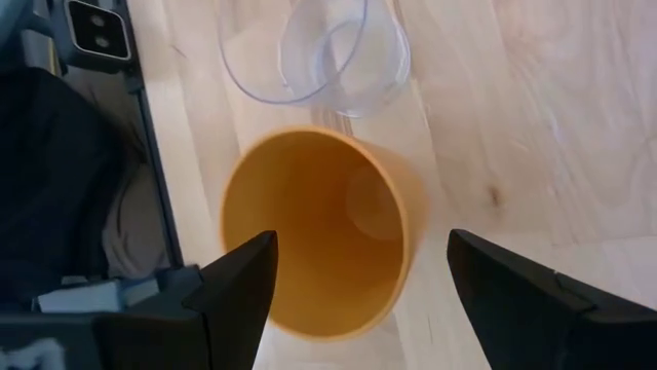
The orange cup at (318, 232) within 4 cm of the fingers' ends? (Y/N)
N
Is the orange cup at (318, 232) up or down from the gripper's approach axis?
down
